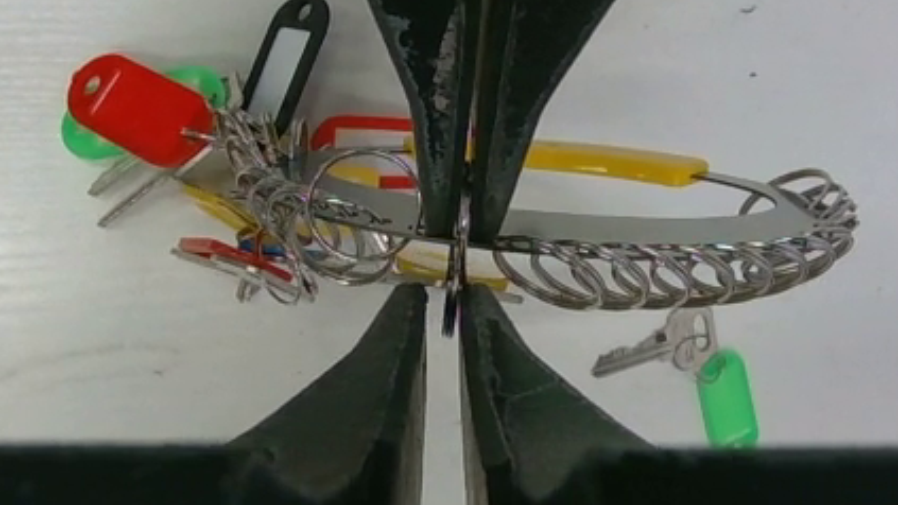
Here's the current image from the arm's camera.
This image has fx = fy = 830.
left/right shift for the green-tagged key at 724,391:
Right 11 cm
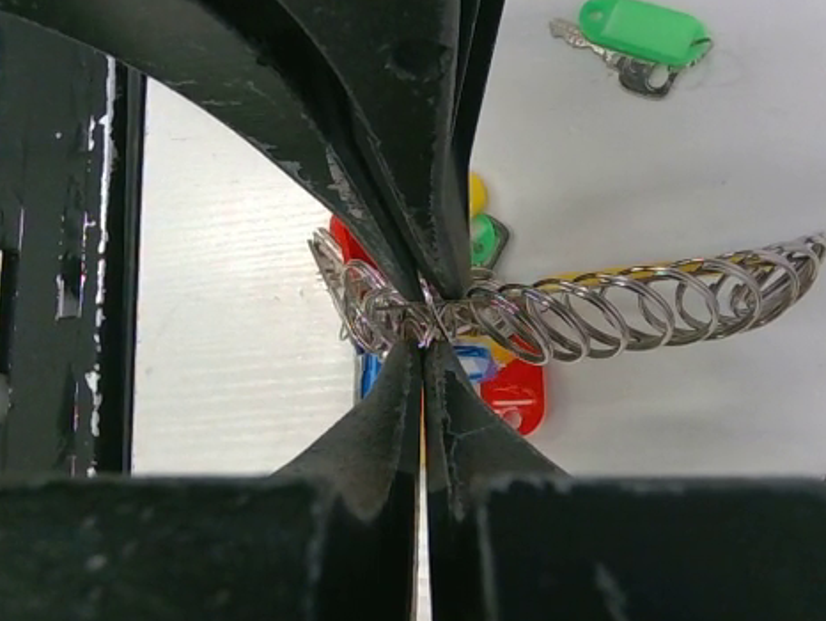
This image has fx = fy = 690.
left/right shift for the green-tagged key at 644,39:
Right 8 cm
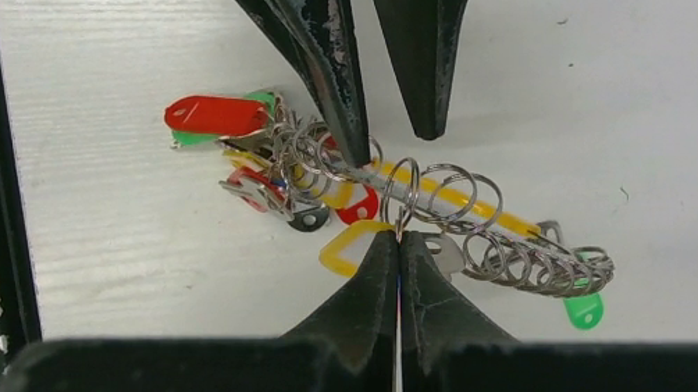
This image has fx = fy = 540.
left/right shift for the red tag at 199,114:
Left 9 cm
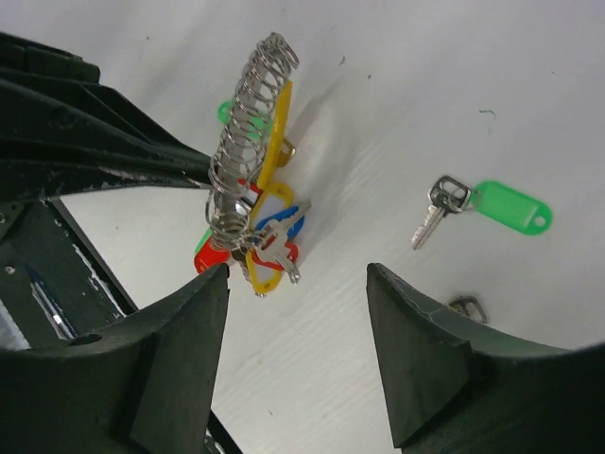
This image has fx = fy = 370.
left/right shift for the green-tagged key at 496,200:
Right 12 cm
